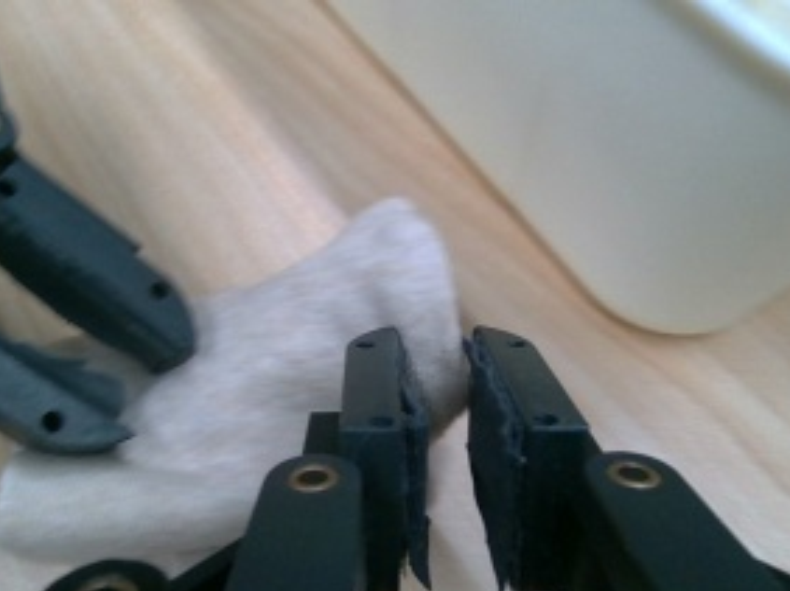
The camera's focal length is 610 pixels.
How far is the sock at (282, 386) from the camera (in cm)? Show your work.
Physical size ≈ 7.6 cm
Edges: (4, 544), (455, 289)
Size in pixels = √((455 - 4)² + (544 - 289)²) = 518 px
Depth = focal length × physical size / size in pixels = 610 × 7.6 / 518 = 8.9 cm
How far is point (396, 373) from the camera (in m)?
0.079
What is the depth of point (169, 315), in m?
0.105
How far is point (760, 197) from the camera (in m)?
0.100
